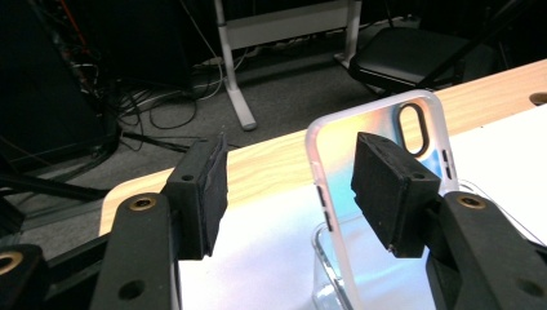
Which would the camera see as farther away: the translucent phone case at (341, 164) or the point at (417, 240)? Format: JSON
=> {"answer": "translucent phone case at (341, 164)"}
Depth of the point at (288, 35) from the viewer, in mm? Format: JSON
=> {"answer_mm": 1540}
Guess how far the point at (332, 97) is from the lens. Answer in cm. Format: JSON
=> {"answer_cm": 152.2}
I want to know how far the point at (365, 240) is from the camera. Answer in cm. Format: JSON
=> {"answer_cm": 14.4}
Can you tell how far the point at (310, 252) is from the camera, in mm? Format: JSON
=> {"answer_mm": 212}
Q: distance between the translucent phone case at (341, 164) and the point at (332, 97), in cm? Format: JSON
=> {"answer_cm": 145.1}
